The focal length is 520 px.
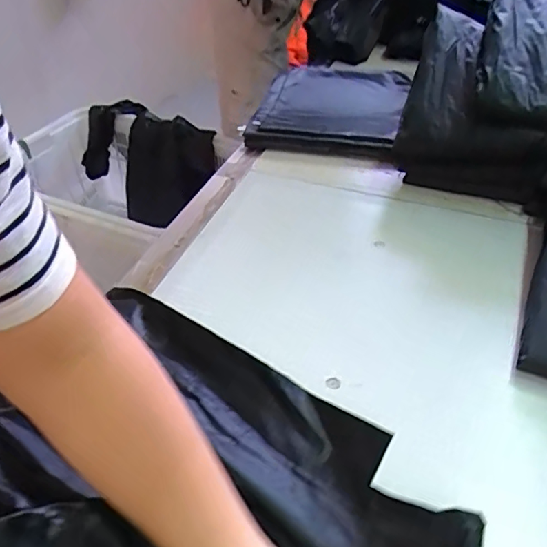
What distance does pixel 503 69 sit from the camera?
0.731 meters

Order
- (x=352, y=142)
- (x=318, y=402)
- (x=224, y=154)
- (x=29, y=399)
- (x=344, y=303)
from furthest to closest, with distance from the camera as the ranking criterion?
(x=224, y=154) → (x=352, y=142) → (x=344, y=303) → (x=318, y=402) → (x=29, y=399)

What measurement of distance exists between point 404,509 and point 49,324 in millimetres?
290

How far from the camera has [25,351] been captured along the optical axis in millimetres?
306

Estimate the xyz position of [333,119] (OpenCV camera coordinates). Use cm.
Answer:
(10.9, -27.8, 93.7)

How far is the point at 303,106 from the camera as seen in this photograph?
3.333ft

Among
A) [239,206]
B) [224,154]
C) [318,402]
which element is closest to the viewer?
[318,402]

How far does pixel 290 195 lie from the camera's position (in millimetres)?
787

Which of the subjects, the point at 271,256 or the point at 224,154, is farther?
the point at 224,154

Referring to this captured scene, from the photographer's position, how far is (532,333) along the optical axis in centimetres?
53.7

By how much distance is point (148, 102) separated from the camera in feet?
6.144

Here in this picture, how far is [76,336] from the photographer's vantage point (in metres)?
0.315

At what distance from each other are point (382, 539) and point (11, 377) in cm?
29.0

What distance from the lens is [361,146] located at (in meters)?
0.862

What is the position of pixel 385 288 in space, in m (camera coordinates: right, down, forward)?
(0.137, 0.018, 0.636)

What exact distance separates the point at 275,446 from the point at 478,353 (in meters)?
0.236

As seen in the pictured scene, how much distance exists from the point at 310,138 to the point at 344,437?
572 millimetres

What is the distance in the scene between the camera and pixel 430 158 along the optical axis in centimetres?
75.2

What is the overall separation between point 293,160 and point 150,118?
1178 mm

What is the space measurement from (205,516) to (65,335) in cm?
14.1

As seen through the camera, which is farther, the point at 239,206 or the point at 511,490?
the point at 239,206

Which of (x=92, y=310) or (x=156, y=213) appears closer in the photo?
(x=92, y=310)

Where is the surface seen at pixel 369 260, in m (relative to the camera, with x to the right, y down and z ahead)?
(0.126, -0.018, 0.678)
